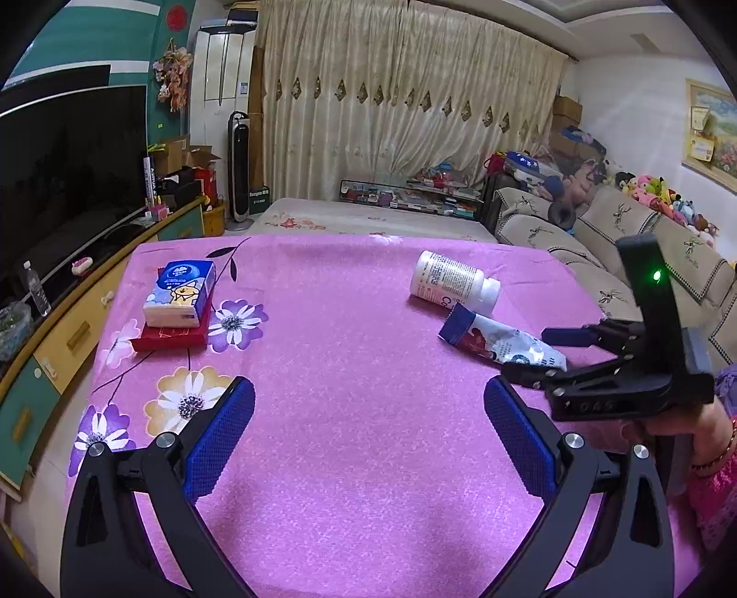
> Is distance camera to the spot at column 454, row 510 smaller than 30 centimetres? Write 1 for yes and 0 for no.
1
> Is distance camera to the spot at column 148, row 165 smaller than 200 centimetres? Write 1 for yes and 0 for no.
1
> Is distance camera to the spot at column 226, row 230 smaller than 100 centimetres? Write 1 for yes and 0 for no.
0
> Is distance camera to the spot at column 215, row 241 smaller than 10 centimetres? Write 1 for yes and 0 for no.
0
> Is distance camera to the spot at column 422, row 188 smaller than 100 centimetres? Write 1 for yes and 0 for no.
0
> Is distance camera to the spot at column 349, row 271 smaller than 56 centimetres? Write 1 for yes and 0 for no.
1
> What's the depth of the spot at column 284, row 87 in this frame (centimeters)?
approximately 194.3 centimetres
